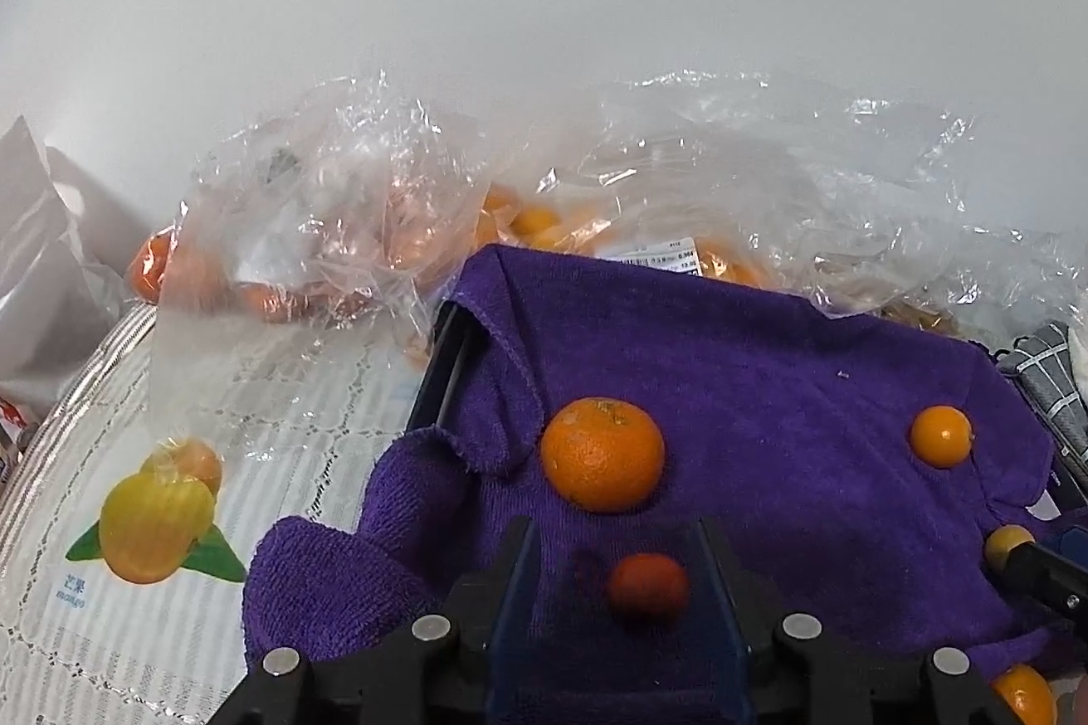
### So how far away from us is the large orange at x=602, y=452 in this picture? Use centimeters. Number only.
15.8

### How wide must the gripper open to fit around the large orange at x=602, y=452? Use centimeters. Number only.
4.0

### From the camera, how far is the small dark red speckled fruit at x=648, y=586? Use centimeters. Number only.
13.4

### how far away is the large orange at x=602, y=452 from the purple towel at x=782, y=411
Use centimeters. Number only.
11.6

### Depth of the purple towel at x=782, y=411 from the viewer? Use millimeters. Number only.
237

